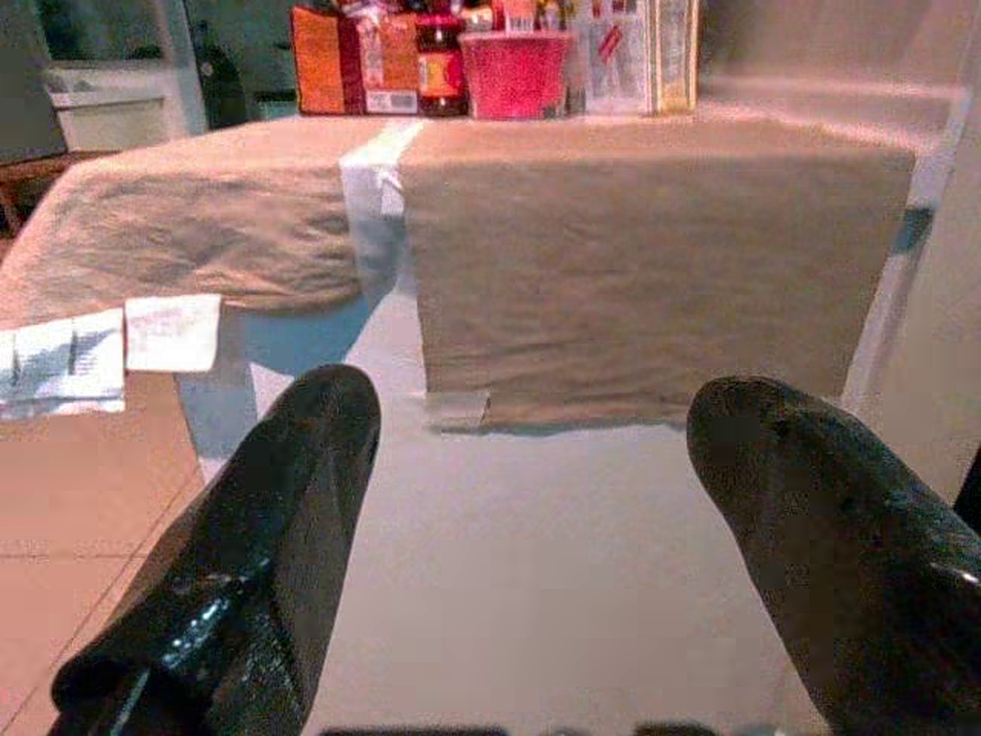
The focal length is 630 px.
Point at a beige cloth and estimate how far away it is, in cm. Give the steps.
Location: (607, 267)
Edge pixels: (417, 275), (880, 268)
Apparent size = sqrt((880 - 417)**2 + (275 - 268)**2) = 463 px
Physical size ~ 29.6 cm
Depth = focal length * physical size / apparent size = 630 * 29.6 / 463 = 40.3 cm
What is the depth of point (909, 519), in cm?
6.3
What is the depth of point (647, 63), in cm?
66.6
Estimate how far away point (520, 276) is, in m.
0.400
